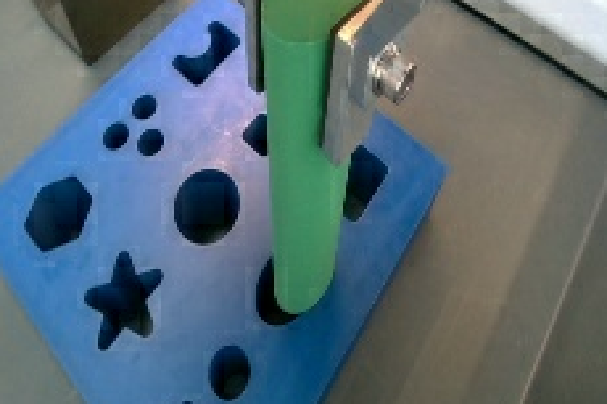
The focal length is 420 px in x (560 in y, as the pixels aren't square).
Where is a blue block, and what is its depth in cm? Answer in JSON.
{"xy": [138, 312], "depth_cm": 28.2}
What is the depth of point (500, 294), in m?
0.292
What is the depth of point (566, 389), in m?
0.241
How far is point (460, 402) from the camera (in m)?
0.263
